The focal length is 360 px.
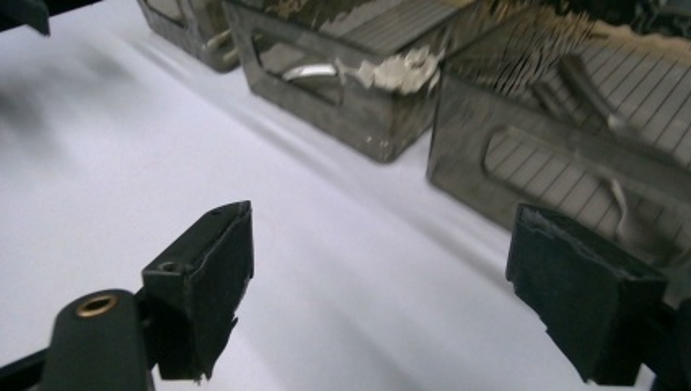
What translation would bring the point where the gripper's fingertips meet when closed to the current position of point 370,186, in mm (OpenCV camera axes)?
(7, -12, 107)

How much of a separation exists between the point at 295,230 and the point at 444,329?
93 millimetres

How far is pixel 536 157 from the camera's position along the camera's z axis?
0.730ft

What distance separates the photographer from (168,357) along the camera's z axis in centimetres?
6.6

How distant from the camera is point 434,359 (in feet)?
0.496

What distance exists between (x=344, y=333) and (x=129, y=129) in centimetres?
23.6

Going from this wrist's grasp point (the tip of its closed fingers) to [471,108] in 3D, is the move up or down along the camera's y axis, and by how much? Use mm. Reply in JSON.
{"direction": "up", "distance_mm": 46}

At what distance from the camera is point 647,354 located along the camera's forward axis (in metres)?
0.063

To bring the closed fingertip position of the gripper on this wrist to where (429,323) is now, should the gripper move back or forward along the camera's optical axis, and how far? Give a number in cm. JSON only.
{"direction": "forward", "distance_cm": 4.9}

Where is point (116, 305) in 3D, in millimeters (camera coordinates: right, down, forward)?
(-39, 19, 60)

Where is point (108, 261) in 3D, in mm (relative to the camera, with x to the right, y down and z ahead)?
(-133, 37, 198)

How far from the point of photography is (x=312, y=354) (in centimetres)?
15.7

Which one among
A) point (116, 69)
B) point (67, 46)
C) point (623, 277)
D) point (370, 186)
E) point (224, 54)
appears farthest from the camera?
point (67, 46)

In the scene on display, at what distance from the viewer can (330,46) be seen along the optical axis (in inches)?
7.54

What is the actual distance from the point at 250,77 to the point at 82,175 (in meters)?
0.140

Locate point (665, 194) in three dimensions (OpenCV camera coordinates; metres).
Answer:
(0.110, 0.000, 0.120)

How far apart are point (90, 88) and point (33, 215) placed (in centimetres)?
15.3

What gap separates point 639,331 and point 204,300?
0.080 metres

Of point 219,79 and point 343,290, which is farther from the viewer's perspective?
point 219,79

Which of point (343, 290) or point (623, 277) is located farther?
point (343, 290)

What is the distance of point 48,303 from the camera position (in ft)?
0.602

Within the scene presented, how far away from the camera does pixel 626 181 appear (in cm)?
12.7

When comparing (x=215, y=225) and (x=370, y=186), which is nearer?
(x=215, y=225)

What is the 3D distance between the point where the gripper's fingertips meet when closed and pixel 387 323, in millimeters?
74

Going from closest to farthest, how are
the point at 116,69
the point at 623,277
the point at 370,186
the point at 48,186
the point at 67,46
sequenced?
1. the point at 623,277
2. the point at 370,186
3. the point at 48,186
4. the point at 116,69
5. the point at 67,46

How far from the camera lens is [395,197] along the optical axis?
21.1 cm

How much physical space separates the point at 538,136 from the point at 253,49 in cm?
19.8
